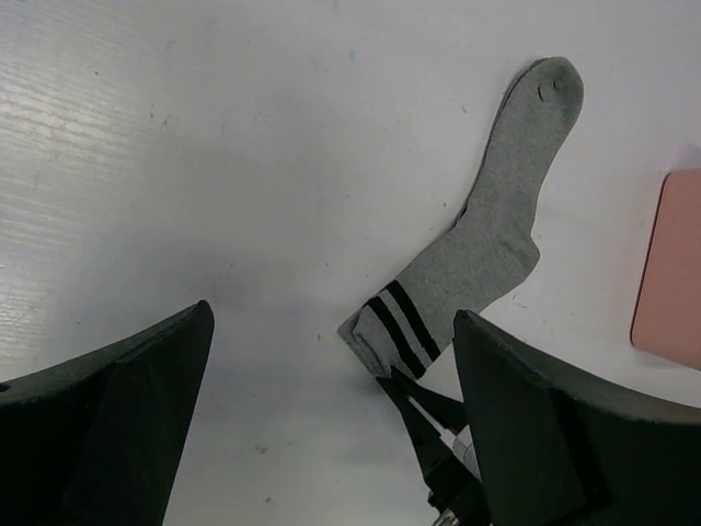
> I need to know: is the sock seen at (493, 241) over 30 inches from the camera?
no
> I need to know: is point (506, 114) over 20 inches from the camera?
no
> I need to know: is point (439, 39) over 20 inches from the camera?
no
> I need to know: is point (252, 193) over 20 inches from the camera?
no
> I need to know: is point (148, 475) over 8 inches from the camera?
no
